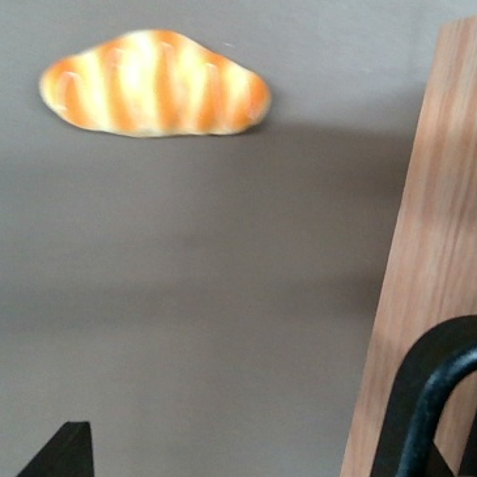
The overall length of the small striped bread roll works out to 135mm.
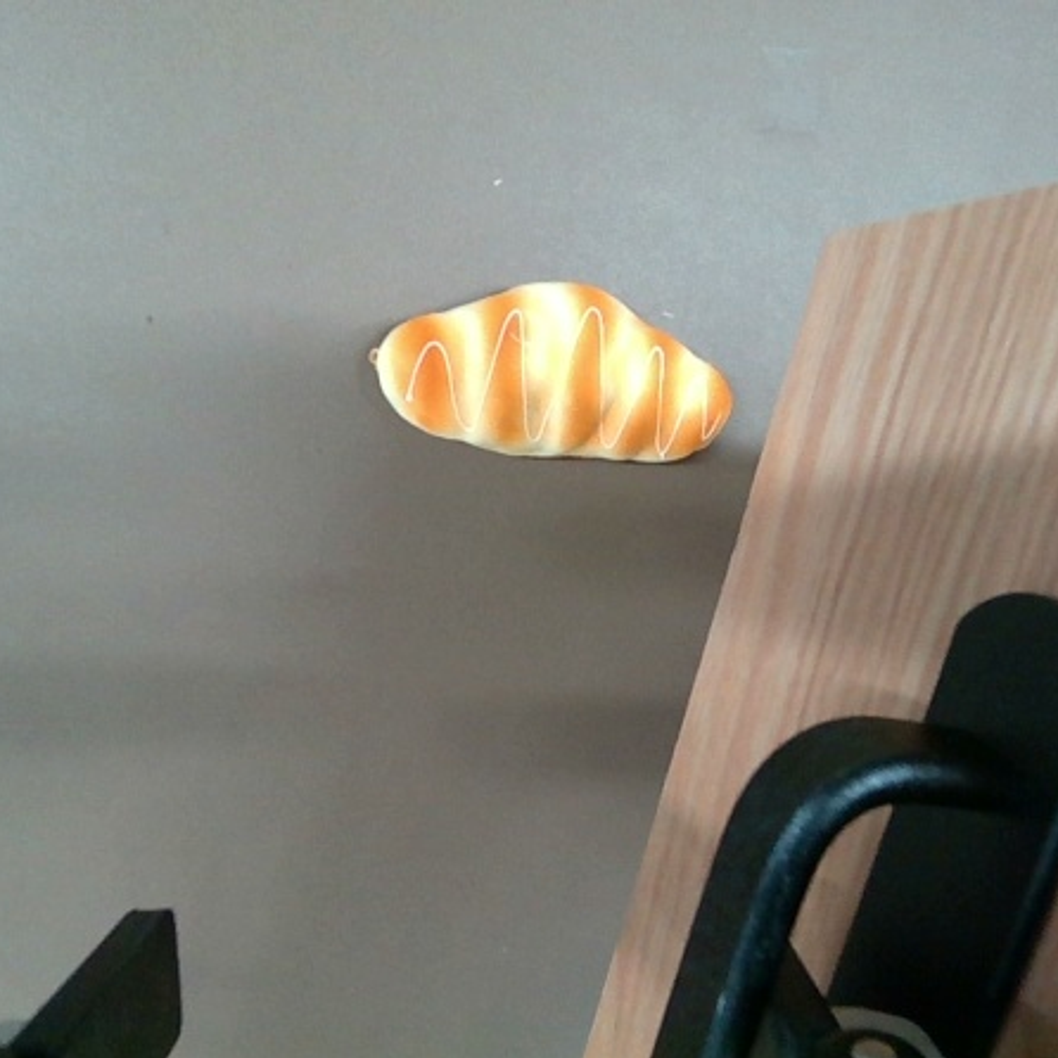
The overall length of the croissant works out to 132mm.
